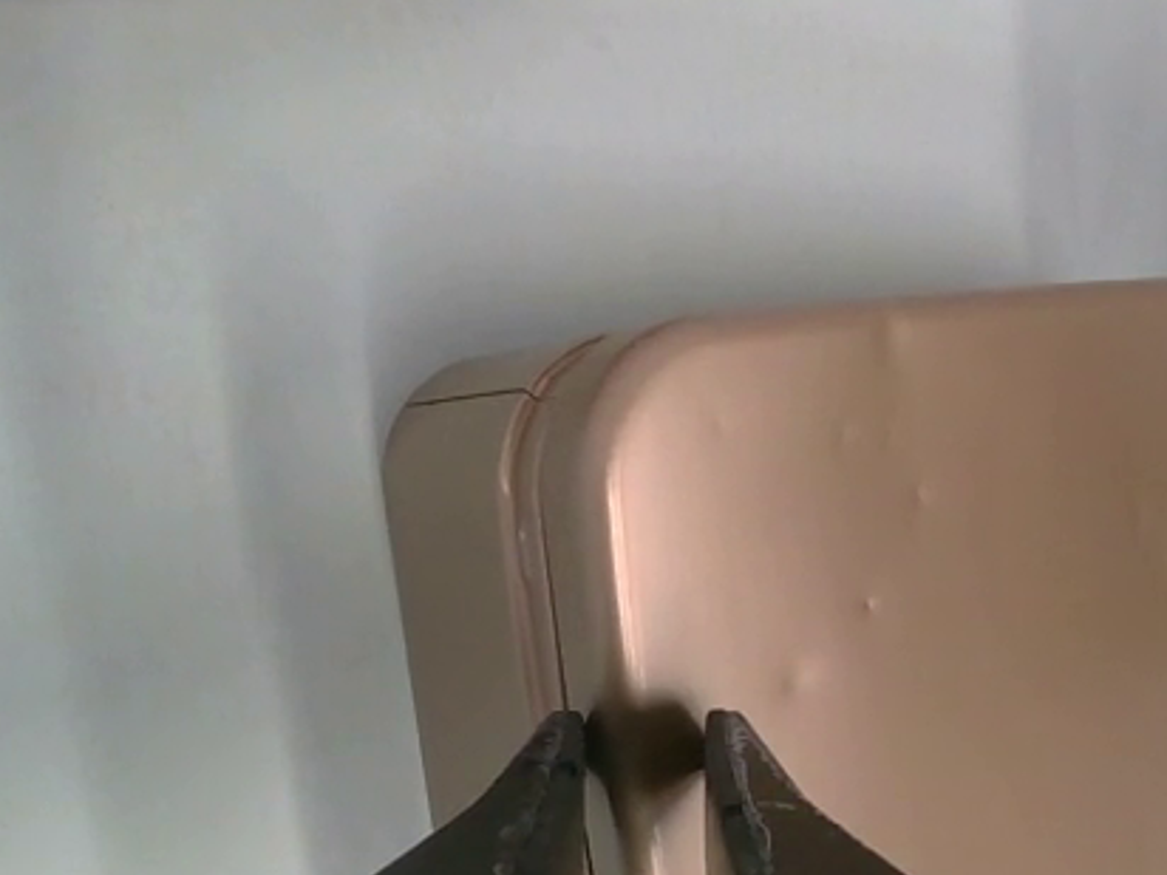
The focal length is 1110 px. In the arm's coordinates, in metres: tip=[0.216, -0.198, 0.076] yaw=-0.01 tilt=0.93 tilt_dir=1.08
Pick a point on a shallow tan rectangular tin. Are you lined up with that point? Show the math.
Shallow tan rectangular tin: at (964, 539)
Spot straight below the gripper: (633, 734)
Error right in the picture ≈ 0.064 m
Error up in the picture ≈ 0.025 m
Picture right, in the arm's axes = (cos(yaw), sin(yaw)) = (cos(-0.01), sin(-0.01)) = (1.000, -0.010)
Picture up, in the arm's axes = (-sin(yaw), cos(yaw)) = (0.010, 1.000)
Move = error right × picture right + error up × picture up = 0.064 × (1.000, -0.010) + 0.025 × (0.010, 1.000) = (0.064, 0.024) m
New position = tip + move = (0.216, -0.198) + (0.064, 0.024) = (0.280, -0.174) m
Length of the move = √(0.064² + 0.024²) = 0.068 m
Lined up (within 0.02 m)? 0.068 ≥ 0.02, so no
